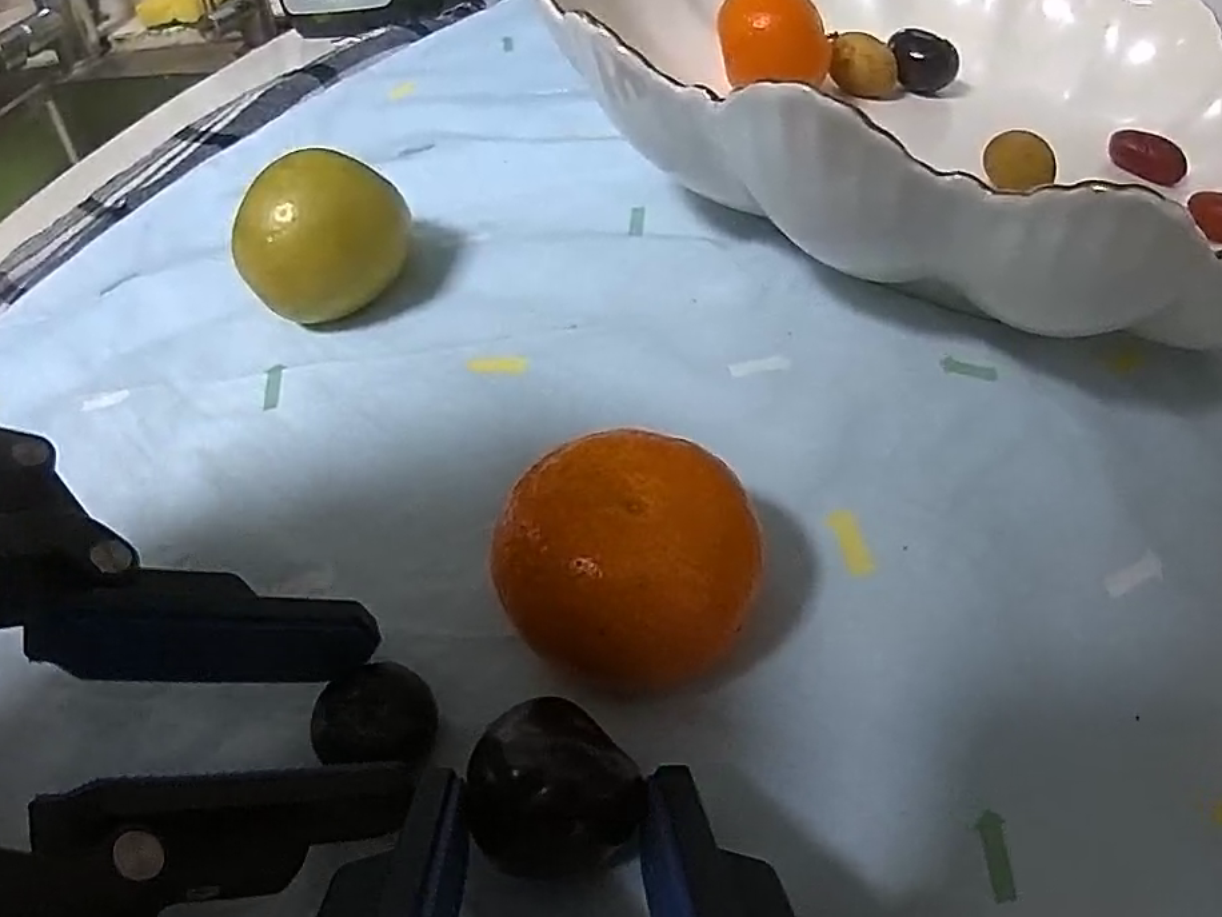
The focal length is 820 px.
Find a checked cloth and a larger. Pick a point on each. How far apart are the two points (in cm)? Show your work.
Checked cloth: pixel (100, 212), depth: about 28.0 cm
Larger: pixel (552, 786), depth: about 11.2 cm
Offset across the image: about 25.7 cm
Depth offset = 28.0 - 11.2 = 16.8 cm
Distance = sqrt(offset across the image^2 + depth offset^2) = sqrt(25.7^2 + 16.8^2) = 30.7 cm
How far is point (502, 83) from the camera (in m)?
0.292
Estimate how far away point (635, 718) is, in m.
0.138
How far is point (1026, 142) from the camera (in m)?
0.192
